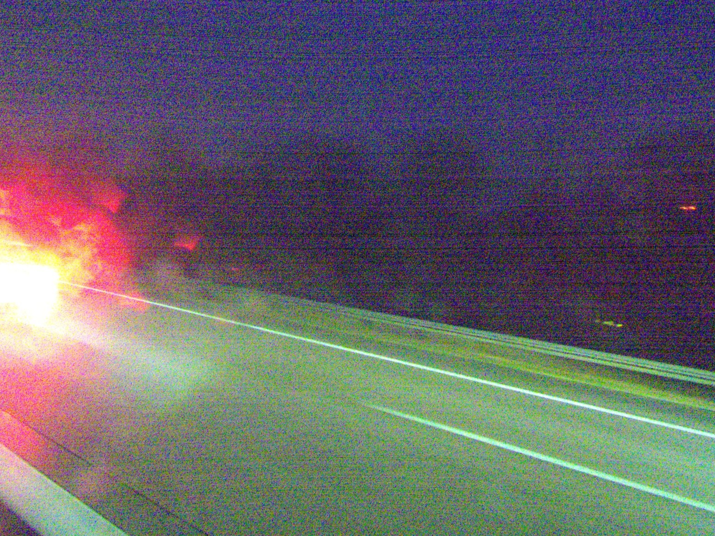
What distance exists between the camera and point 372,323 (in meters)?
16.9

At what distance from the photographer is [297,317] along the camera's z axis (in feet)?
50.3

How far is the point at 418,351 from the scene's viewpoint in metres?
12.5

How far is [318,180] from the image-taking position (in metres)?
26.6

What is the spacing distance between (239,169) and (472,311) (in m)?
16.8

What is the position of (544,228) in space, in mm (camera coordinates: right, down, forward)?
(9036, -1859, 21437)

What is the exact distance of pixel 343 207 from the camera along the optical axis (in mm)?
25500

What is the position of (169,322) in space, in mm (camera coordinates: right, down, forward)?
(-4574, 1265, 10621)

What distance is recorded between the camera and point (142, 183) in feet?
96.6

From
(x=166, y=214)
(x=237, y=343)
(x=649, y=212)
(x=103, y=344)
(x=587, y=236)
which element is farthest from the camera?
(x=166, y=214)

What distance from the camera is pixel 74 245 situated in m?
36.8

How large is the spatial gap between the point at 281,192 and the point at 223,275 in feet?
19.1

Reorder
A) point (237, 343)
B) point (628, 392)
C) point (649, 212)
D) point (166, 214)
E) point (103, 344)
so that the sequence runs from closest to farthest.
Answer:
point (103, 344), point (237, 343), point (628, 392), point (649, 212), point (166, 214)

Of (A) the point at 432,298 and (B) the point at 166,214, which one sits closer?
(A) the point at 432,298

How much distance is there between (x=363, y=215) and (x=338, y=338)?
17994mm

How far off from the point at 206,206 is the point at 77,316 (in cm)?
2498

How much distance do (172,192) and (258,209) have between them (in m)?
8.55

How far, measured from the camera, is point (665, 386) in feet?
36.9

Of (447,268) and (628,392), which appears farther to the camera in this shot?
(447,268)

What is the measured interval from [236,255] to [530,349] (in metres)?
22.8

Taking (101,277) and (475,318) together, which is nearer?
(475,318)

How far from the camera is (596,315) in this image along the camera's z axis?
16.4m

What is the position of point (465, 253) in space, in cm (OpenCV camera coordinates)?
(483, -61, 1982)
